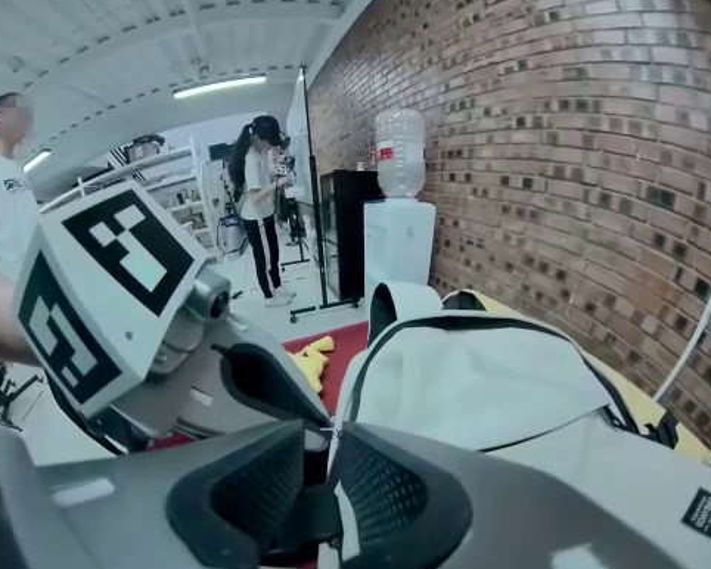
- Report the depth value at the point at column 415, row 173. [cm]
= 108.9
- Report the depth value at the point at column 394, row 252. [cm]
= 114.1
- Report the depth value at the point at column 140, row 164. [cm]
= 226.1
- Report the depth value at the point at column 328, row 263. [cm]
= 203.1
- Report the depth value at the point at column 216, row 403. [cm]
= 8.8
